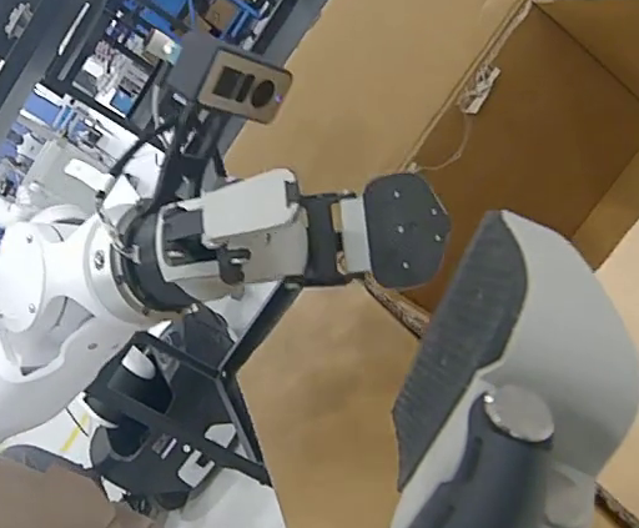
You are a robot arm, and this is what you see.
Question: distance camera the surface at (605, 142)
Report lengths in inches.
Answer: It's about 19.7 inches away.

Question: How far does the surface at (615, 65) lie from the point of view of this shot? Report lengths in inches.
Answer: Looks like 18.2 inches.

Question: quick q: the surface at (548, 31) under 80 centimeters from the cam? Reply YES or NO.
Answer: YES.

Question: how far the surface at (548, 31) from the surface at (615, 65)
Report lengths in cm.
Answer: Estimated: 5.5 centimeters.

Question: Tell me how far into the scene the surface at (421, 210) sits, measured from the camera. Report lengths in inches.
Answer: The camera is 12.3 inches from the surface at (421, 210).

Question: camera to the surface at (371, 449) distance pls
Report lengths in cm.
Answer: The camera is 32.3 centimeters from the surface at (371, 449).

